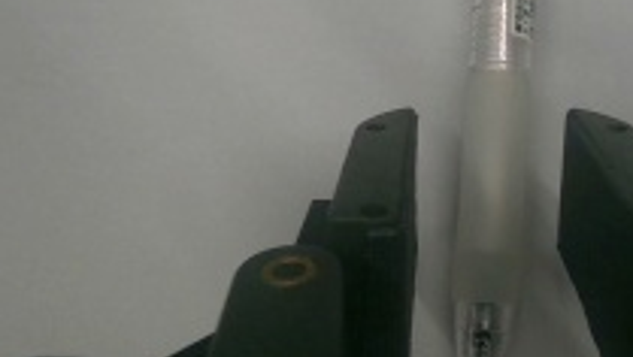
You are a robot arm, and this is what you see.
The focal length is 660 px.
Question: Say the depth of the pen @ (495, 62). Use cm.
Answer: 11.4 cm

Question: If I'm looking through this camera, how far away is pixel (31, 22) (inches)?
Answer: 5.6 in

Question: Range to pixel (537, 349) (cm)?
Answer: 10.7 cm

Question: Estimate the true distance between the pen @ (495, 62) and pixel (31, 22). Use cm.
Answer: 9.4 cm

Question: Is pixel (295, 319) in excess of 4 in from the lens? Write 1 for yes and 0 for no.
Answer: 0

